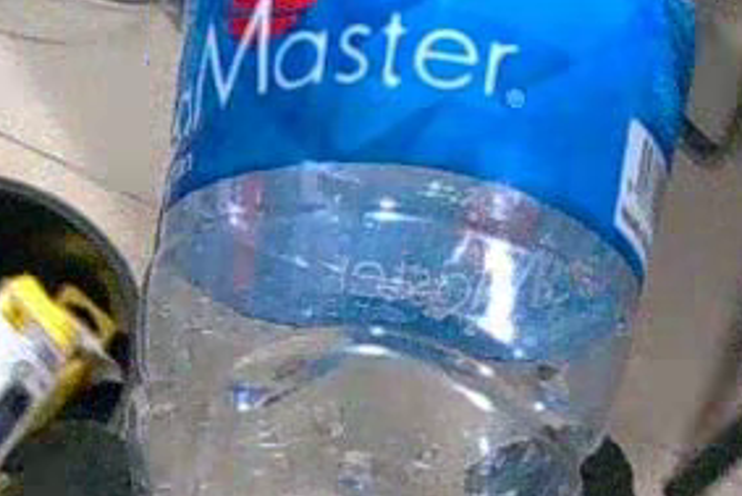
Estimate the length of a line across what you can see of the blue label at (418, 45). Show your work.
Physical span: about 4.4 cm
Opposite edges: (191, 10), (689, 88)
Span in pixels = sqrt((689 - 191)^2 + (88 - 10)^2) = 504 px
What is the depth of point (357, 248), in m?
0.081
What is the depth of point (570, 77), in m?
0.081
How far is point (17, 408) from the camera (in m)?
0.716
